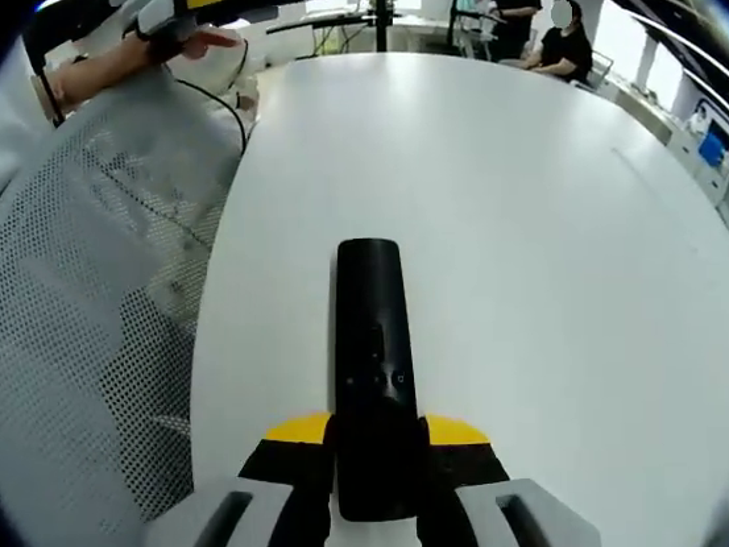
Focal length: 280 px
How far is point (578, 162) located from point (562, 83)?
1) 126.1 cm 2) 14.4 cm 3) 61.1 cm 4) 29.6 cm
3

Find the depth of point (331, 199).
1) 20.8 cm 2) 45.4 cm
1

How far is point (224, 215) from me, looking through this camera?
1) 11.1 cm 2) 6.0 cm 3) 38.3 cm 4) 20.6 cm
4

